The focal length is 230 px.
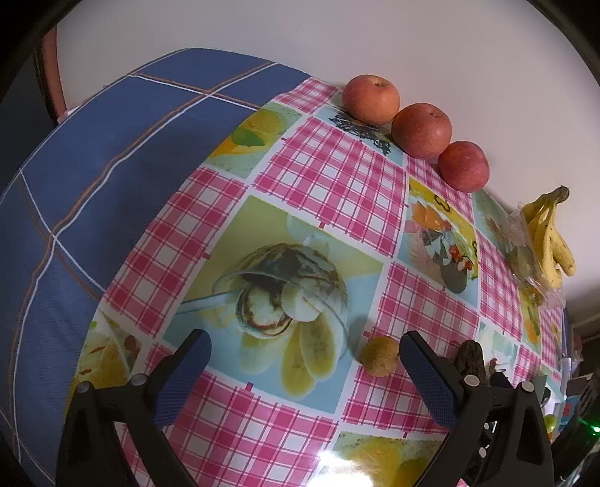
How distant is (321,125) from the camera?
0.688 feet

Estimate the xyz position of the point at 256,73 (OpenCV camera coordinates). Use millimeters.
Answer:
(-67, -268, 237)

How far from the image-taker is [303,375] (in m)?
0.13

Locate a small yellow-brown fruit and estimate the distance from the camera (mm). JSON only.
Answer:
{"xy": [379, 355], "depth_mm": 123}

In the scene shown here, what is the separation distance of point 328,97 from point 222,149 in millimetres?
184

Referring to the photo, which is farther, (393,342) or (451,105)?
(451,105)

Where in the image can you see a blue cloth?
(94, 168)

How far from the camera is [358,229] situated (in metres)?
0.17

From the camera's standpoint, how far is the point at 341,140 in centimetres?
20.9

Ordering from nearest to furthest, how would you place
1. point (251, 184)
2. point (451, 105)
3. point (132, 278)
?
point (132, 278)
point (251, 184)
point (451, 105)

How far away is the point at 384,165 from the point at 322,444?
251mm

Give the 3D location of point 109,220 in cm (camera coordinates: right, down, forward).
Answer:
(-14.3, -3.2, 12.2)

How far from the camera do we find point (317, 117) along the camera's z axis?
21.4 cm

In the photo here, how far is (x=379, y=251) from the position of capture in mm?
171

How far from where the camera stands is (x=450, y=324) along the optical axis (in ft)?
0.55

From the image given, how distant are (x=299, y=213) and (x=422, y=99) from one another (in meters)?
0.28

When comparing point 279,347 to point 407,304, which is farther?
point 407,304

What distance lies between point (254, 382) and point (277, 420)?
2.8 centimetres

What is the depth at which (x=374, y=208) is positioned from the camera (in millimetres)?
183
